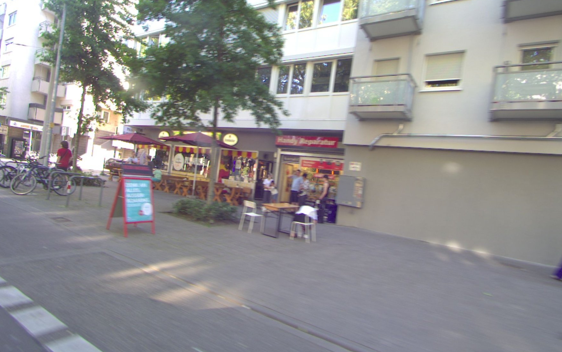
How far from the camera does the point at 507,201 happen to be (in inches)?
357

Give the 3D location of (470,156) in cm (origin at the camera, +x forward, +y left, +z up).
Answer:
(966, -573, 56)

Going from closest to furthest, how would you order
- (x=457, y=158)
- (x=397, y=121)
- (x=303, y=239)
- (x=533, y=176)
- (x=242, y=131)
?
(x=303, y=239)
(x=533, y=176)
(x=457, y=158)
(x=397, y=121)
(x=242, y=131)

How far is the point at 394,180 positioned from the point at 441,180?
1.42 meters

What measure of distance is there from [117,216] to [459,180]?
9489 millimetres

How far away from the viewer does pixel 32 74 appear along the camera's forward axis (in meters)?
31.9

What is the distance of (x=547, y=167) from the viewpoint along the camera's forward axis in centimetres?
867

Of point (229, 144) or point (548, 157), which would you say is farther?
point (229, 144)

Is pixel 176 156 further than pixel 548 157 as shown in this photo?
Yes

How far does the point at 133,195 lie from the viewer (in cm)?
640

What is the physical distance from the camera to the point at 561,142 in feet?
27.5

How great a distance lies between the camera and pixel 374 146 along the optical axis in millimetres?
11147

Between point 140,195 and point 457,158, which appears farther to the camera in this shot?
point 457,158

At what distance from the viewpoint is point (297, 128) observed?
13.0 m

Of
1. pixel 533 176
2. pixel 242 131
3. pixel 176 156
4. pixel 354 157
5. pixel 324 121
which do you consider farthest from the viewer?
pixel 176 156

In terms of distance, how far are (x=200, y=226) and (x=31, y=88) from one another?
3467 cm

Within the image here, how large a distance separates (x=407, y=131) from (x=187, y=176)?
1217cm

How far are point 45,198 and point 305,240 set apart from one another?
25.8 feet

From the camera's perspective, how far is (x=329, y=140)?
1287cm

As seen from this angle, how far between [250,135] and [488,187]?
10155 millimetres

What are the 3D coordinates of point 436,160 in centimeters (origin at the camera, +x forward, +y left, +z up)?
(1017, -497, 48)

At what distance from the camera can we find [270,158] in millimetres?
14898

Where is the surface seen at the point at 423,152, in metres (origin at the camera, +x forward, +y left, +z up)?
(10.39, -4.64, 0.73)
